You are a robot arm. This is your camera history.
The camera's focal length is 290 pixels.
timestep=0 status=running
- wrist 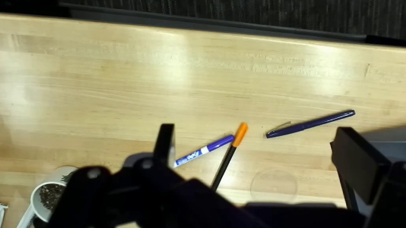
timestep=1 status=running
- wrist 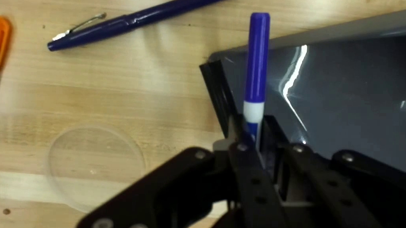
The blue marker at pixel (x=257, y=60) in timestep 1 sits 15.4 cm from the camera.
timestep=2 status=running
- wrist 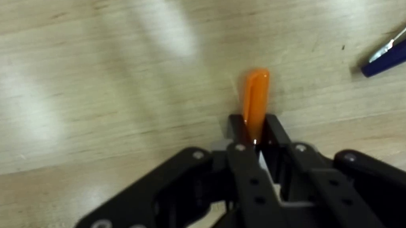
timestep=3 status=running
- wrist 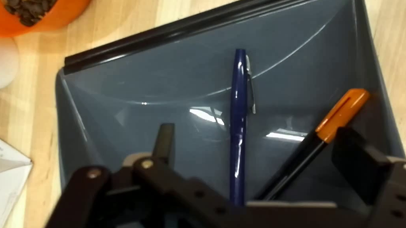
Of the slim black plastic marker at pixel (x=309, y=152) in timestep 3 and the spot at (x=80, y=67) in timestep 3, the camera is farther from the spot at (x=80, y=67) in timestep 3.
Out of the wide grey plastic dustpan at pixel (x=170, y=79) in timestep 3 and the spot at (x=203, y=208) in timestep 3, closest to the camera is the spot at (x=203, y=208) in timestep 3.
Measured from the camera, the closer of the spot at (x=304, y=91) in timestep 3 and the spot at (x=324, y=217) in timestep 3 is the spot at (x=324, y=217) in timestep 3.
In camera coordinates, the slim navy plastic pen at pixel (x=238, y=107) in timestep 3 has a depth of 21.2 cm.
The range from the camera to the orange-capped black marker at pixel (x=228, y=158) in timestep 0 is 48.0 cm.
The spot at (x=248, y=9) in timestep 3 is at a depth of 21.1 cm.
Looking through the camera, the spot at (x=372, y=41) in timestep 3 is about 18.4 cm away.
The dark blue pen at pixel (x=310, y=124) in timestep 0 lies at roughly 46.0 cm from the camera.
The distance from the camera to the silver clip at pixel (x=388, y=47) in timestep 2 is 14.5 cm.
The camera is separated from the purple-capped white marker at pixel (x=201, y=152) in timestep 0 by 47.4 cm.
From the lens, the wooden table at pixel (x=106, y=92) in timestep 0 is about 45.3 cm away.
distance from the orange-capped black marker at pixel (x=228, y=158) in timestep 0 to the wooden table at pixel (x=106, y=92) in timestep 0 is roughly 22.1 cm
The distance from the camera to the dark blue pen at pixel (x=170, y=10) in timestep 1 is 19.4 cm.
